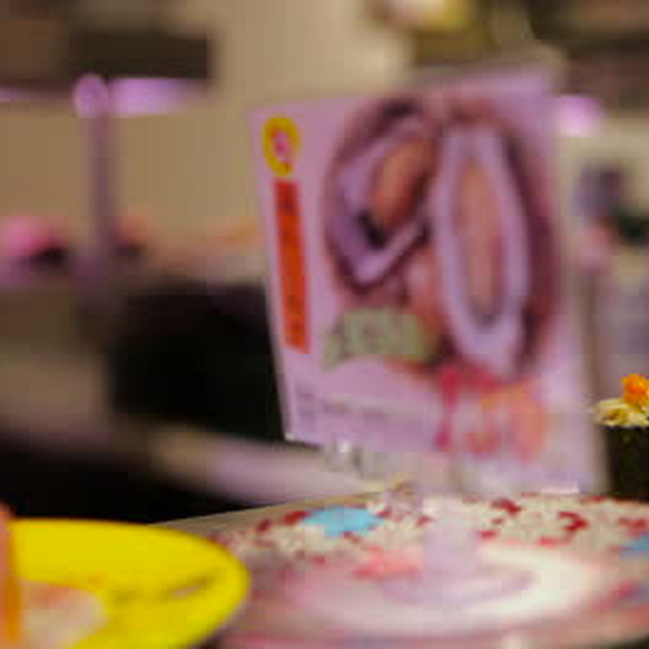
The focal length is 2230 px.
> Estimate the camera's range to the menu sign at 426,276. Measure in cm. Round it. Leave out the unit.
75
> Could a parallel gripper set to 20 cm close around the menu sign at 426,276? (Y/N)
Y
